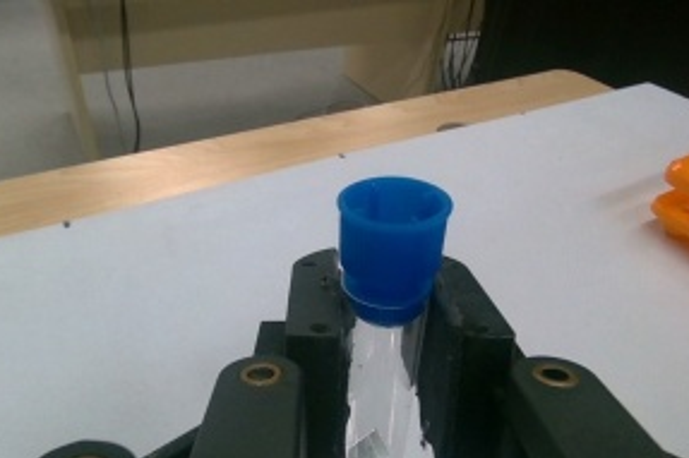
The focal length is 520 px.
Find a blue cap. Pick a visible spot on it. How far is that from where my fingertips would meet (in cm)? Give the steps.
Where the fingertips would meet: at (367, 297), depth ≈ 11.2 cm
Blue cap: at (394, 209), depth ≈ 9.2 cm
Forward = object depth - fingertip depth = 9.2 - 11.2 = -2.0 cm
Right of the fingertips ≈ 0.3 cm
Down from the fingertips ≈ -1.6 cm
Distance = sqrt(forward^2 + right^2 + down^2) = sqrt((-2.0)^2 + 0.3^2 + (-1.6)^2) = 2.6 cm
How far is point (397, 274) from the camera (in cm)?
8.3
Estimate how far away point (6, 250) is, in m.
0.296
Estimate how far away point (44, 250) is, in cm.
29.8
